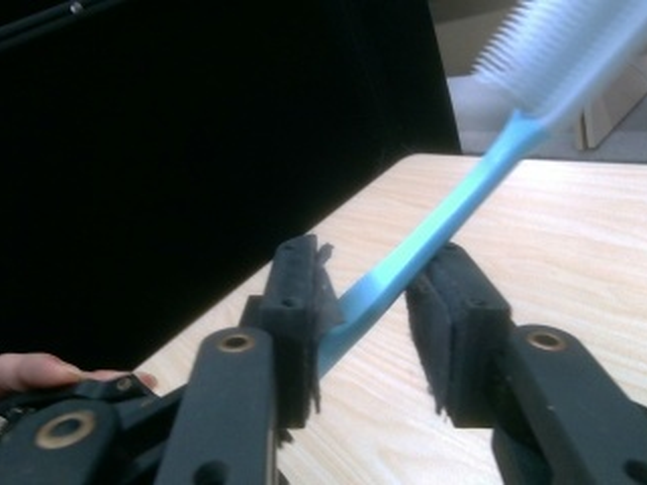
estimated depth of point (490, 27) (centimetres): 152.9
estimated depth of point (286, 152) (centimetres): 121.8
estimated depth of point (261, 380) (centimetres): 6.0
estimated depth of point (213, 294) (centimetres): 111.2
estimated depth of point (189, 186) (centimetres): 103.2
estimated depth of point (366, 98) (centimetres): 136.5
